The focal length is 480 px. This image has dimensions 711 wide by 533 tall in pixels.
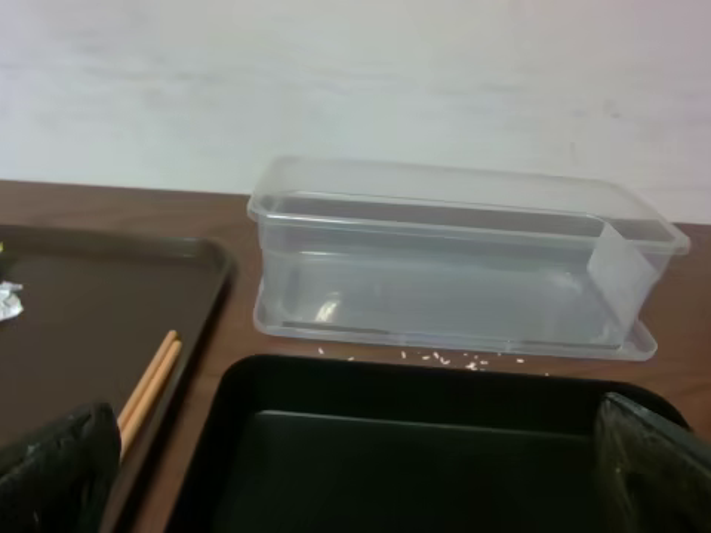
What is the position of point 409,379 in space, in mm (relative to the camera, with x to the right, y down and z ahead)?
(34, 71, 303)

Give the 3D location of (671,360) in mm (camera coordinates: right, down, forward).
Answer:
(255, 76, 390)

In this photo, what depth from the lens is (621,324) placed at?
1.311 ft

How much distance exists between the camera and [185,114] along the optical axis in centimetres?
56.7

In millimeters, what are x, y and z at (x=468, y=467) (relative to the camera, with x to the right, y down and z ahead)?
(67, 119, 287)

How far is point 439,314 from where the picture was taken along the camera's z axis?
0.415m

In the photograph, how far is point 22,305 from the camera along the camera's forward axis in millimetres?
386

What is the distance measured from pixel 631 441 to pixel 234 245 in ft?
1.508

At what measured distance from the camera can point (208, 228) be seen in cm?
52.8

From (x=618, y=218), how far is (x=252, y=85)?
0.406 m

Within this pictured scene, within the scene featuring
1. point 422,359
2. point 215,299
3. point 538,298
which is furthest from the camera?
point 538,298

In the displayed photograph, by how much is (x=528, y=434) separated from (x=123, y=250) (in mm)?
396

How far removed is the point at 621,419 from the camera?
83mm

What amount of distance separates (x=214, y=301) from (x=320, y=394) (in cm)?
14.2

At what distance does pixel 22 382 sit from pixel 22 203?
0.327 meters

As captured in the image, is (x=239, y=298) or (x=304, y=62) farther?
(x=304, y=62)

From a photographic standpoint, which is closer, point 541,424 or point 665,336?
point 541,424

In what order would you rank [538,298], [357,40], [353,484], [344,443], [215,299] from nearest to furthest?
[353,484] < [344,443] < [215,299] < [538,298] < [357,40]

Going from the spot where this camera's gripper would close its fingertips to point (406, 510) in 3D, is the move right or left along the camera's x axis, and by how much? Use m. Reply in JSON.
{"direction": "right", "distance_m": 0.030}

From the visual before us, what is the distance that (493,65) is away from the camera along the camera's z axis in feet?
1.763

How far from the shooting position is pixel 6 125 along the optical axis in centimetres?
57.5

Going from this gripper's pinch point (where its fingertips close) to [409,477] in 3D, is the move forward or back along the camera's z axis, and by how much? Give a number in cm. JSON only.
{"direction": "forward", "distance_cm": 18.3}

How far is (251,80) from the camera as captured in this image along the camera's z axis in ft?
1.794

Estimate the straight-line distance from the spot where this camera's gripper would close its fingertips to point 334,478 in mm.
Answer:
198

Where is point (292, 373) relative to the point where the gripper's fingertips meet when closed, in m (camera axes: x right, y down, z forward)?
(-0.037, 0.033, 0.207)

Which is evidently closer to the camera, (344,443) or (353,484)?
(353,484)

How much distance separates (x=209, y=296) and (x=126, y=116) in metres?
0.306
